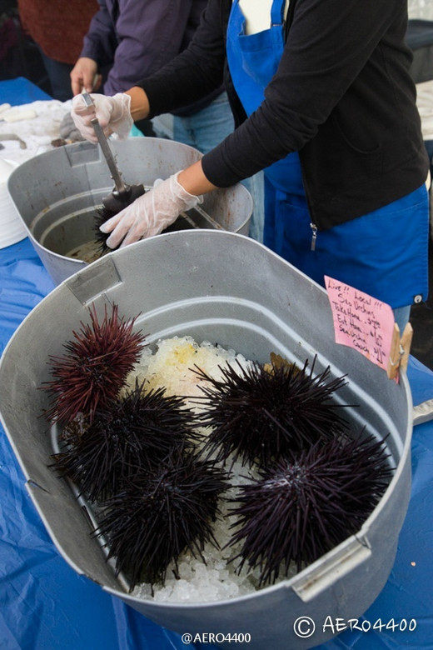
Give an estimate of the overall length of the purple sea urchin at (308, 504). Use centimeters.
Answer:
about 21.3cm
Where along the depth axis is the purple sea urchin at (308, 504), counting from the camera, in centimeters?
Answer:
about 76.6cm
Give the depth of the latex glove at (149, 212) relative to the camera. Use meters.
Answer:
about 1.240m
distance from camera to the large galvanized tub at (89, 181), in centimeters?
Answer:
about 159.6cm
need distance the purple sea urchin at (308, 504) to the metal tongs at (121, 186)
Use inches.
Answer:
about 31.7in
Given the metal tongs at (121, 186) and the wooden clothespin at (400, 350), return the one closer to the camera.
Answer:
the wooden clothespin
